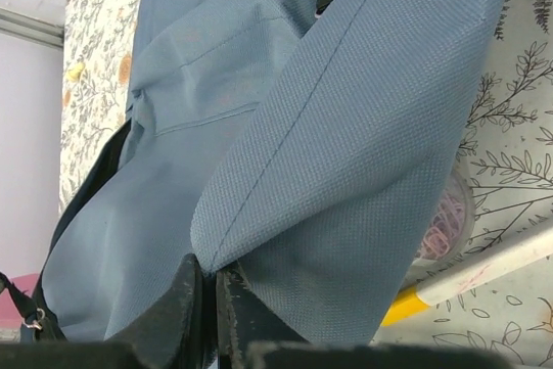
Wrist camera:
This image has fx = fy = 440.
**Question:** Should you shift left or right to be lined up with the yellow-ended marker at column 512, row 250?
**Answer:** right

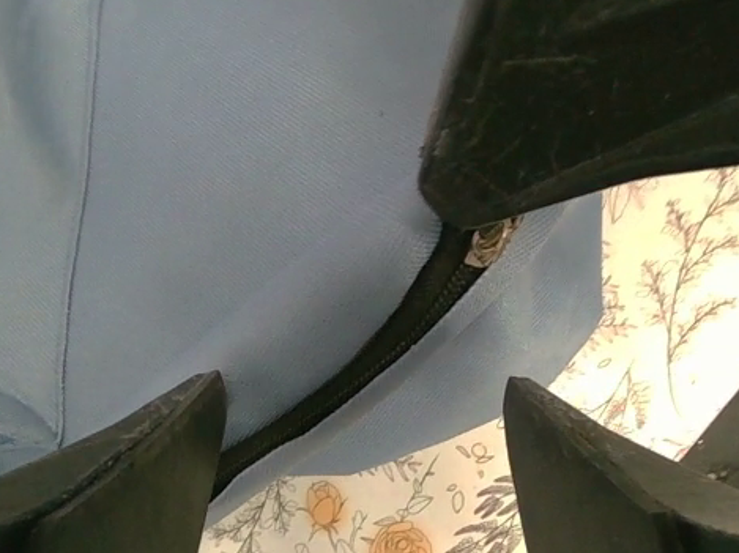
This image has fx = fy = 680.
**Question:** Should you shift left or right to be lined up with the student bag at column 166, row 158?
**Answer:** left

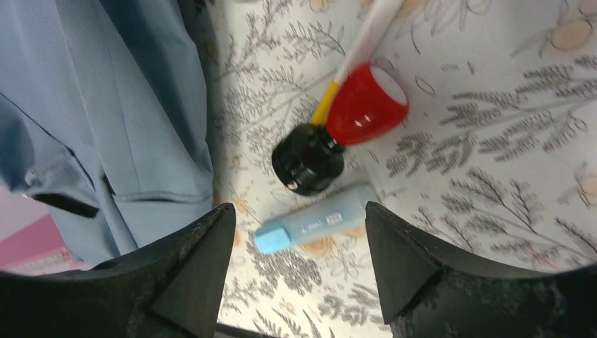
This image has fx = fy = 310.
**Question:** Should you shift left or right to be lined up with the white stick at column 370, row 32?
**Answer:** right

